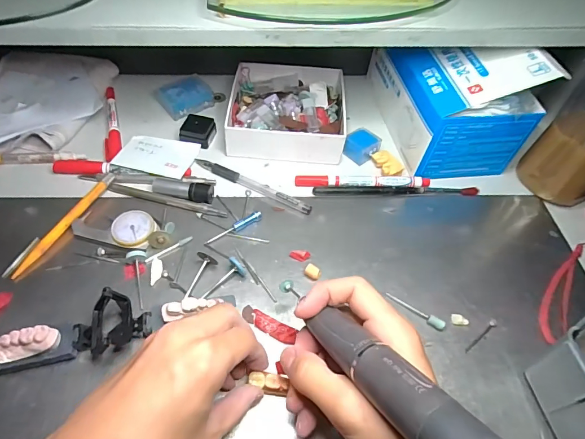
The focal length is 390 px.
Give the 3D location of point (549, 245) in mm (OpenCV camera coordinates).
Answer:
(236, 24, 384)

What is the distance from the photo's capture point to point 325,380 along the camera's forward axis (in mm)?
211

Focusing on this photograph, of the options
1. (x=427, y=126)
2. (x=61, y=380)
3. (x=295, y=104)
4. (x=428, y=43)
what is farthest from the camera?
(x=295, y=104)

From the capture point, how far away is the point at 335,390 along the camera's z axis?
0.676 ft

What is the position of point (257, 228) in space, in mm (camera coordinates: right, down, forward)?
(-34, 9, 361)

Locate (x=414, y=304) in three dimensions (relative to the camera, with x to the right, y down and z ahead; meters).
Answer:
(0.098, 0.069, 0.328)

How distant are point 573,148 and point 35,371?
1.586 feet

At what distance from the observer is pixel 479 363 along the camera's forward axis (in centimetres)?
30.5

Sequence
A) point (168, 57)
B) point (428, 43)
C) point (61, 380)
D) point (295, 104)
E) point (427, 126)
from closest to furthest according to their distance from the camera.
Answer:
point (61, 380), point (428, 43), point (427, 126), point (295, 104), point (168, 57)

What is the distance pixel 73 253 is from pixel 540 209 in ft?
1.479

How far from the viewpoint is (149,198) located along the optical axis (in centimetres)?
37.2

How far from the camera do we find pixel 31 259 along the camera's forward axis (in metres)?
0.315

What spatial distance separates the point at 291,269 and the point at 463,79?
0.238 metres

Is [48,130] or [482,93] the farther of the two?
[48,130]

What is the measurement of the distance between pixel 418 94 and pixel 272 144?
0.499ft

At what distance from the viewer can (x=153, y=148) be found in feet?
1.353

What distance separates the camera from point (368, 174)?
0.413 m

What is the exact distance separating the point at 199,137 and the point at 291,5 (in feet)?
0.538

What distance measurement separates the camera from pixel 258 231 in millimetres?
360

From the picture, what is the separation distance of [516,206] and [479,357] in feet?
0.597

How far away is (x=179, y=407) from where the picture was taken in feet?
0.606

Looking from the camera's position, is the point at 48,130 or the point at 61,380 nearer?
the point at 61,380

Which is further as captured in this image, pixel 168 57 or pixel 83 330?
pixel 168 57
